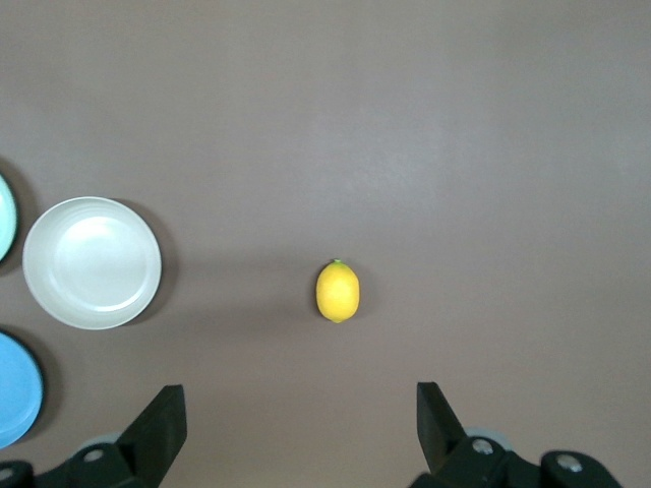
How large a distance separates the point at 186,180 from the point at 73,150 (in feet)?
0.560

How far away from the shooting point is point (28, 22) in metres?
0.557

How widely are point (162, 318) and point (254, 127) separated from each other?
12.80 inches

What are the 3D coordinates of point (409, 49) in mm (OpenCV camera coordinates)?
(120, -289, 576)

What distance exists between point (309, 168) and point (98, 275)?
357 mm

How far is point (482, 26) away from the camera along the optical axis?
575 millimetres

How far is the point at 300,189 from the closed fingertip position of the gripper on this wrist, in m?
0.454

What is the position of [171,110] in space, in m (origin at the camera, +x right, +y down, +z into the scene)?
(-0.230, -0.199, 0.575)

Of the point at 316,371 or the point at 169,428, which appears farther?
the point at 316,371

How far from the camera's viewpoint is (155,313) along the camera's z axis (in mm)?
606

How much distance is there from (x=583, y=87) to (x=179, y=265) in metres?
0.669

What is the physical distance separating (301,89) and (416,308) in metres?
0.375

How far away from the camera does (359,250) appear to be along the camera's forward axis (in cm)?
60.6

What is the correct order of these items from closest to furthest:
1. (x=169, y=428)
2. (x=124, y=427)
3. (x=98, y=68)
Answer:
(x=169, y=428), (x=98, y=68), (x=124, y=427)

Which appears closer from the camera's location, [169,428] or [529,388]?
[169,428]

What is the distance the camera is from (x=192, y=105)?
575mm

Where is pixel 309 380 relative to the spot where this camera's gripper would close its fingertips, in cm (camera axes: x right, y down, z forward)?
(-1.8, 15.5, 46.1)

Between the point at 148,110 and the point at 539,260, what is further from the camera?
the point at 539,260

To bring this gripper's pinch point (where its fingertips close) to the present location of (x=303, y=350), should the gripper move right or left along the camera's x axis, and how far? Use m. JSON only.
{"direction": "left", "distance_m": 0.028}

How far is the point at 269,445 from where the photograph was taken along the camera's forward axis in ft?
2.082

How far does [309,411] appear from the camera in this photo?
2.068ft

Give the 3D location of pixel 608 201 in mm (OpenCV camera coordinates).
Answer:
(438, -68, 608)

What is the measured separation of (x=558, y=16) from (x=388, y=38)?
256 mm

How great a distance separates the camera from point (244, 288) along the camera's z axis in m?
0.607

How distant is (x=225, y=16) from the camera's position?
0.564 m

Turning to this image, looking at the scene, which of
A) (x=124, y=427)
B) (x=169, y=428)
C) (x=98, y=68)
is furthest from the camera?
(x=124, y=427)

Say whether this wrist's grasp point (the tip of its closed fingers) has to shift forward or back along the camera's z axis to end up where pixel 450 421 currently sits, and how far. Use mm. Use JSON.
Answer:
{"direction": "back", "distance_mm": 46}
